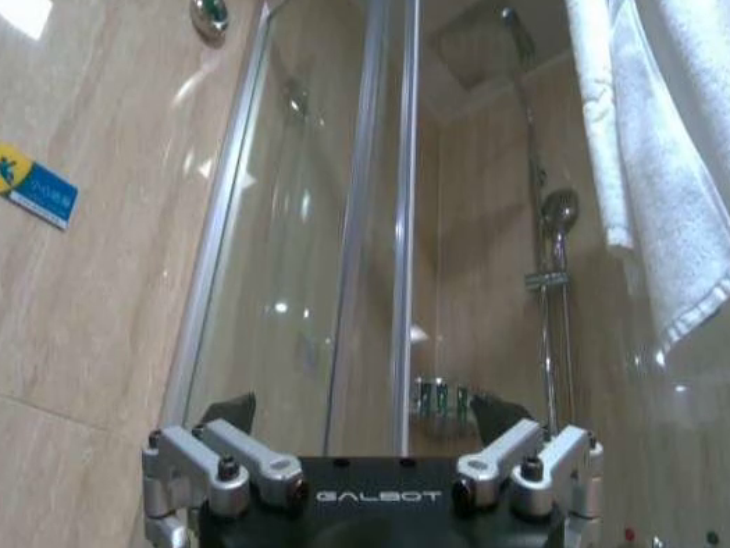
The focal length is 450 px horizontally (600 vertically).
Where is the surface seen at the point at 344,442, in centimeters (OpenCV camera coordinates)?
(-2.6, 15.4, 55.5)

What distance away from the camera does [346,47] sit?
34.02 inches

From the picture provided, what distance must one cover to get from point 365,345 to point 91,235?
0.515 meters

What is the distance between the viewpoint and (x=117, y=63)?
0.836 metres

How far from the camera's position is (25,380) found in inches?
25.61

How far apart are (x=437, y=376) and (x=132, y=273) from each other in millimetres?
1050

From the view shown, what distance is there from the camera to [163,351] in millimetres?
826

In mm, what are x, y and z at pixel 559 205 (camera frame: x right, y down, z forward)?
(601, -162, 1431)

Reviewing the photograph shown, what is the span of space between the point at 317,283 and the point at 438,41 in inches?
33.87

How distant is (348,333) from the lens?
60.1cm

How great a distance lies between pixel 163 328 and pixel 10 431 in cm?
26.3

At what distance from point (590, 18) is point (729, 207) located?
1.069ft

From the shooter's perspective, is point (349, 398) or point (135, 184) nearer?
point (349, 398)

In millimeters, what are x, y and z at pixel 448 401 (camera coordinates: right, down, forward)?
(254, 291, 1415)

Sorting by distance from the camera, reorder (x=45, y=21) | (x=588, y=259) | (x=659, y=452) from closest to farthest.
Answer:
(x=45, y=21) < (x=659, y=452) < (x=588, y=259)

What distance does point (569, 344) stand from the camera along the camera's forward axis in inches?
50.97

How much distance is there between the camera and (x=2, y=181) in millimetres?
664

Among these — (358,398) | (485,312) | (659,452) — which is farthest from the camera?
(485,312)

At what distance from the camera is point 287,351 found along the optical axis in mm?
686

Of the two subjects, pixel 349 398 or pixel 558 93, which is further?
pixel 558 93

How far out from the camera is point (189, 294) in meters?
0.881

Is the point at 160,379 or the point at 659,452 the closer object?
the point at 160,379

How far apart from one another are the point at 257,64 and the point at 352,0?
0.296 meters
